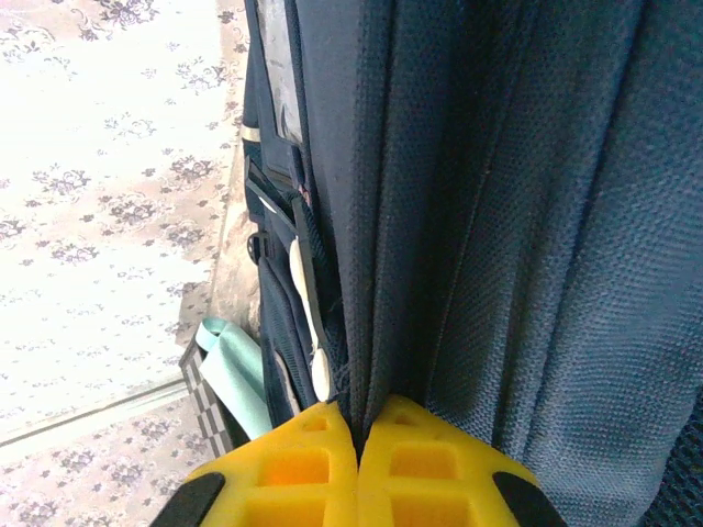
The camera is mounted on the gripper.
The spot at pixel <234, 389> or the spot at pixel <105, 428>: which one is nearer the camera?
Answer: Looks like the spot at pixel <234, 389>.
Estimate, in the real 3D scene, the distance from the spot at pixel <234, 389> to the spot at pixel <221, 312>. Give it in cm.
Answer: My estimate is 17.6 centimeters.
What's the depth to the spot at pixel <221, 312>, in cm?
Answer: 62.9 centimeters.
